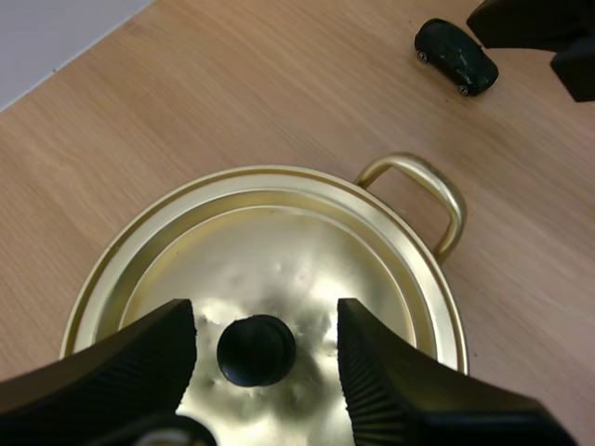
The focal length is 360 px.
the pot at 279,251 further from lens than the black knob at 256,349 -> yes
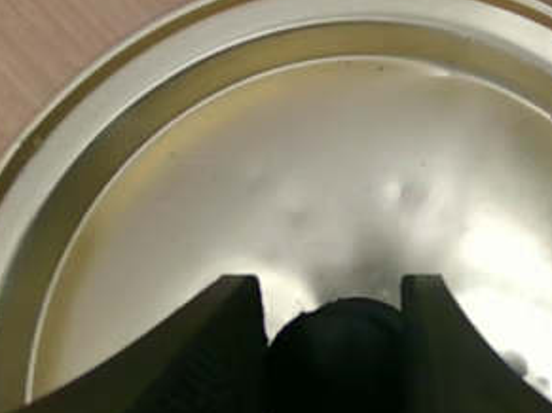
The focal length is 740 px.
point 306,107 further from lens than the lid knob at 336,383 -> yes
